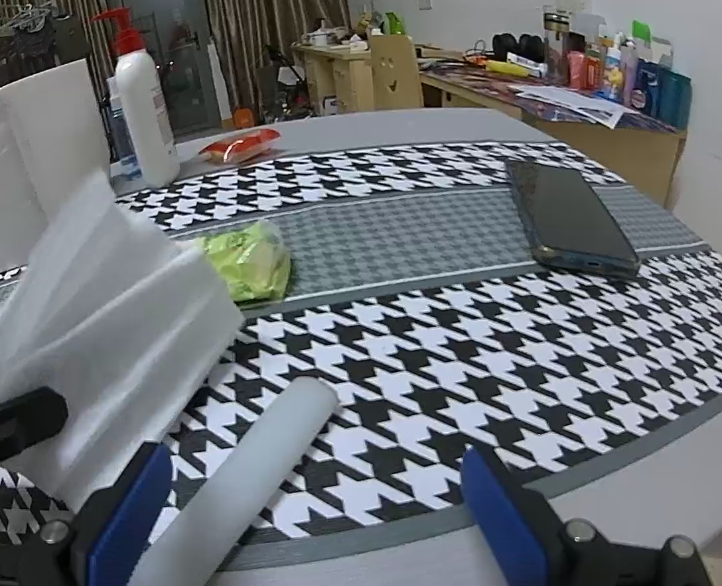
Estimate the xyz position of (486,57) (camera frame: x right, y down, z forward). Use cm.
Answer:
(42.6, -77.5, 112.8)

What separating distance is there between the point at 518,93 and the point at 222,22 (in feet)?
10.751

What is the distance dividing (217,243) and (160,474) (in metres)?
0.137

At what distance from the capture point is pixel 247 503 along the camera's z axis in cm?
11.4

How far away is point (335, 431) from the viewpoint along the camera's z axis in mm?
148

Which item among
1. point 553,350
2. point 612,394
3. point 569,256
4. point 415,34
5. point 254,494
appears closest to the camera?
point 254,494

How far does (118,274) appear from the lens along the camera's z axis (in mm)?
129

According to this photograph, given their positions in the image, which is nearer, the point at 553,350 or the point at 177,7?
the point at 553,350

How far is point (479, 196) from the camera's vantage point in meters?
0.307

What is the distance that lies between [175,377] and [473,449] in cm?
11.6

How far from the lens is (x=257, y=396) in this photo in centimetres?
16.2

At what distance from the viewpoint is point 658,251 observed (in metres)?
0.251

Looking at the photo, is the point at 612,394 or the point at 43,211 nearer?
the point at 612,394

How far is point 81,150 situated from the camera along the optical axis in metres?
0.320

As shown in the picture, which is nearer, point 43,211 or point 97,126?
point 43,211

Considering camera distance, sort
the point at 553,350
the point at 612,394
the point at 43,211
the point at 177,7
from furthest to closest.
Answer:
the point at 177,7, the point at 43,211, the point at 553,350, the point at 612,394

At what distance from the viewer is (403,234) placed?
0.261 m

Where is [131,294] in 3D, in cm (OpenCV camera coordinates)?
(-8.3, -0.1, 13.2)

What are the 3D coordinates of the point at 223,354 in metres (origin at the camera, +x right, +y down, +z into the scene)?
(-0.064, 0.028, 0.181)

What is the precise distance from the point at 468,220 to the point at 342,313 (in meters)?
0.128

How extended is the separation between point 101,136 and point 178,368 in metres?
0.372

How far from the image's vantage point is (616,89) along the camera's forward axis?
787mm

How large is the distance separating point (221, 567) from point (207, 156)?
41.6 centimetres
